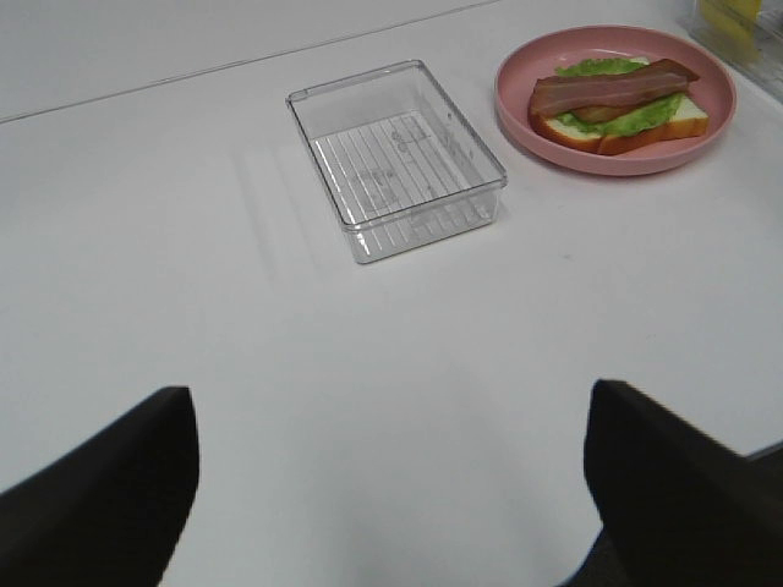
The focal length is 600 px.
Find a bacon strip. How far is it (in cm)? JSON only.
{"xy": [558, 94], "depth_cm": 54.6}
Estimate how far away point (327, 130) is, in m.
0.59
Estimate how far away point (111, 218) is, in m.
0.53
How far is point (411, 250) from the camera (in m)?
0.48
